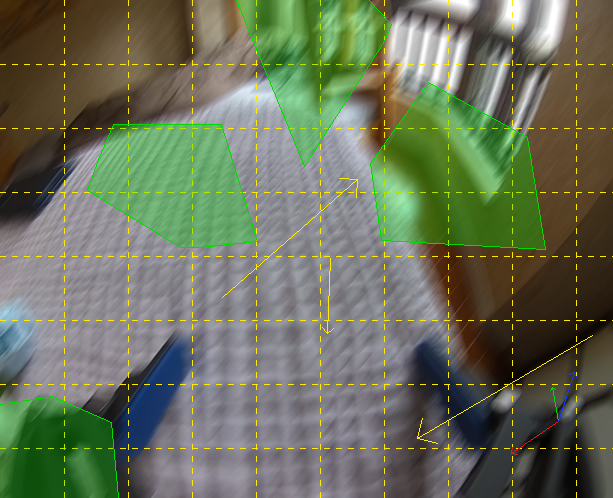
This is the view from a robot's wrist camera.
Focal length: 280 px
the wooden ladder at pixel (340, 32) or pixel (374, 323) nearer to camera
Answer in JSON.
{"value": "pixel (374, 323)"}
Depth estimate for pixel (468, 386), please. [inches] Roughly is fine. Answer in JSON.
{"value_in": 3}
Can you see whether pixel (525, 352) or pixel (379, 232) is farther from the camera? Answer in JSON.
{"value": "pixel (525, 352)"}
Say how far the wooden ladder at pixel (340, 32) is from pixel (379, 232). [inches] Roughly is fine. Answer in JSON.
{"value_in": 54}
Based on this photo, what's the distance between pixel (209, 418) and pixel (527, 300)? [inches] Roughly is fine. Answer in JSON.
{"value_in": 39}
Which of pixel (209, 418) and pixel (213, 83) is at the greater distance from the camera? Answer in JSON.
{"value": "pixel (213, 83)"}
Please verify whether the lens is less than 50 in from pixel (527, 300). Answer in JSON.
{"value": true}
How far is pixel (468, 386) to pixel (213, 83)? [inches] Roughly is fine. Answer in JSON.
{"value_in": 65}
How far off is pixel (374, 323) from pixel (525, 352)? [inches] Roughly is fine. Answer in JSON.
{"value_in": 44}
